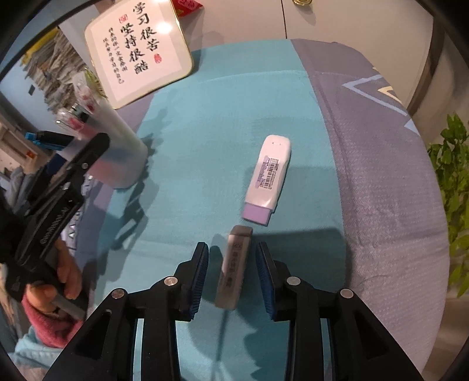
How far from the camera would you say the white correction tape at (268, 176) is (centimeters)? about 13.7 centimeters
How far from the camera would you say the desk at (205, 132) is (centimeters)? about 19.2 centimeters
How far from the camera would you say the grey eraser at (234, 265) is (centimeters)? about 12.1 centimeters
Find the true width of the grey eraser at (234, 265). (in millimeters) about 16 millimeters
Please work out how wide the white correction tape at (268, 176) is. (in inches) about 1.0 inches
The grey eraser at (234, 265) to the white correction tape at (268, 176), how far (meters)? about 0.071 meters
